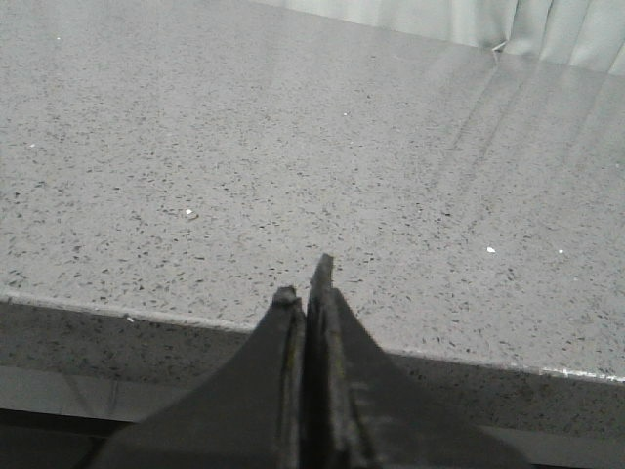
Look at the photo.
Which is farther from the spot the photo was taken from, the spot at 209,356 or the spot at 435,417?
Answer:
the spot at 209,356
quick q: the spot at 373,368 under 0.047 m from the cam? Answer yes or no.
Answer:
no
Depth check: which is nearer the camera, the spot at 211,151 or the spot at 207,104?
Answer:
the spot at 211,151
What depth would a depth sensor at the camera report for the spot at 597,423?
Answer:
0.205 m
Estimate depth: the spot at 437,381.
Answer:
0.192 m
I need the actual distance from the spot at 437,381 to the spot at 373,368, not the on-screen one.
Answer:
0.125 m
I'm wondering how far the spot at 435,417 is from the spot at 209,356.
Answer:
0.135 m
